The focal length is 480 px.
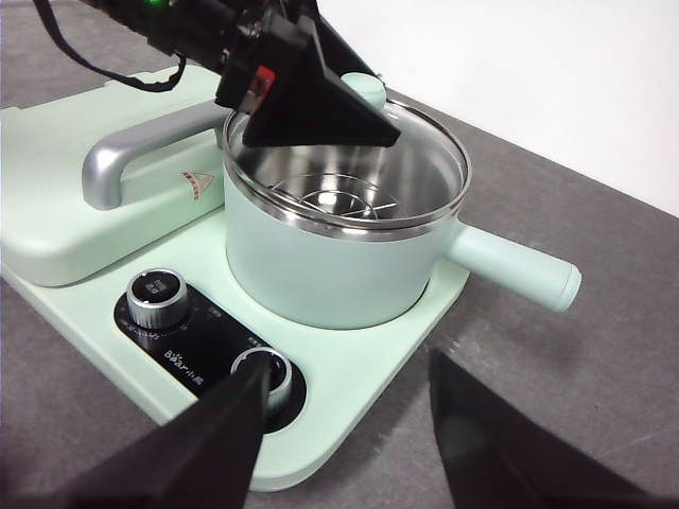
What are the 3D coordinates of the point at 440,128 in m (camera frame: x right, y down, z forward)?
(0.064, -0.086, 0.331)

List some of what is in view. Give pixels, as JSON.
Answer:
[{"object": "wire rack", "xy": [333, 202]}]

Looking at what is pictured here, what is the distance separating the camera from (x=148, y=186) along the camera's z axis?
32.5 centimetres

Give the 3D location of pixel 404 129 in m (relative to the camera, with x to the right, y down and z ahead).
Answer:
(0.040, -0.087, 0.340)

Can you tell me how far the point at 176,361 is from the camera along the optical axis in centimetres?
27.2

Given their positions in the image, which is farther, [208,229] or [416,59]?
[416,59]

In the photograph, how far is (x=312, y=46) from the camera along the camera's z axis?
0.768ft

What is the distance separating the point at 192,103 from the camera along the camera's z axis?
42.4 centimetres

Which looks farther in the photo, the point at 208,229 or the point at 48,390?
the point at 208,229

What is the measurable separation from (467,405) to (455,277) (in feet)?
0.920

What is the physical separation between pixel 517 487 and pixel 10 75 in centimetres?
71.4

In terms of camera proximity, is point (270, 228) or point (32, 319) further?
point (32, 319)

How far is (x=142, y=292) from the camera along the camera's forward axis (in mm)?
280

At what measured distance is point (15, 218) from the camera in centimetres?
29.2

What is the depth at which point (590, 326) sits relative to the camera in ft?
1.403

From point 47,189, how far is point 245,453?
28.7cm

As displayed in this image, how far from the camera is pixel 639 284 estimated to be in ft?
1.583

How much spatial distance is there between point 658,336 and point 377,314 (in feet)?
0.954
